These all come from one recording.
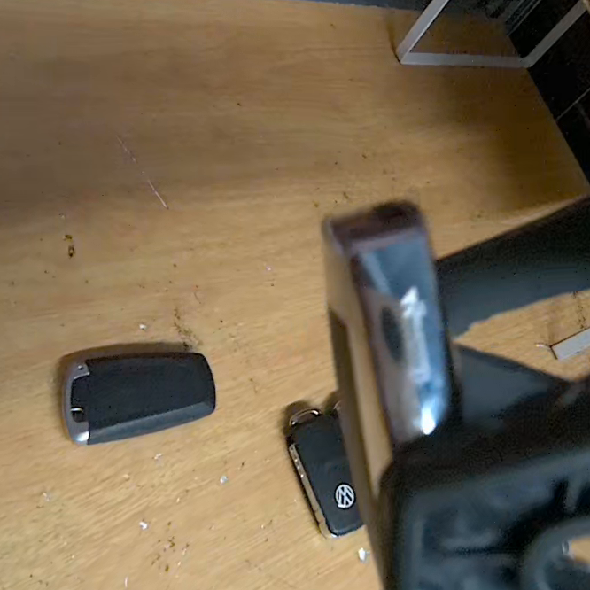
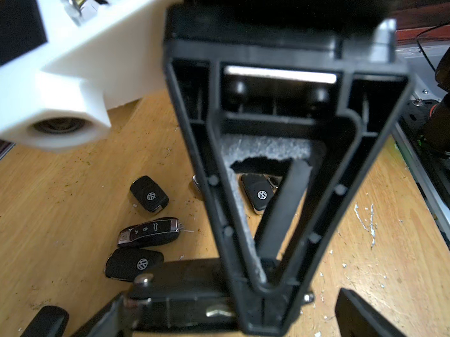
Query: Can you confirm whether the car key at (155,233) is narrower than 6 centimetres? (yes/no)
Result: Yes.
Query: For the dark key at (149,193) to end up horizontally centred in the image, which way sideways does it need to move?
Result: Right.
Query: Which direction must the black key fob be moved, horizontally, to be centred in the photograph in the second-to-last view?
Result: Right.
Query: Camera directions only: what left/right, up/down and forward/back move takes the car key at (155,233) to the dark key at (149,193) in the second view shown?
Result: Left: 2.3 centimetres, then up: 4.2 centimetres, then forward: 4.1 centimetres.
